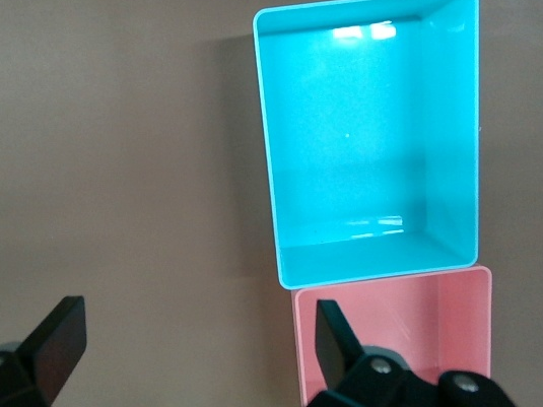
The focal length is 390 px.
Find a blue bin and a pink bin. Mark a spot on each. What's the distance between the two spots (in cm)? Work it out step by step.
Blue bin: at (367, 79), depth ≈ 52.5 cm
Pink bin: at (431, 318), depth ≈ 59.0 cm
Offset across the image ≈ 36.7 cm
Depth offset = 59.0 - 52.5 = 6.5 cm
Distance = sqrt(offset across the image^2 + depth offset^2) = sqrt(36.7^2 + 6.5^2) = 37.3 cm
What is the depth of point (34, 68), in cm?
51.0
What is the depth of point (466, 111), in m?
0.45
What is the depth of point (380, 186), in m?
0.55
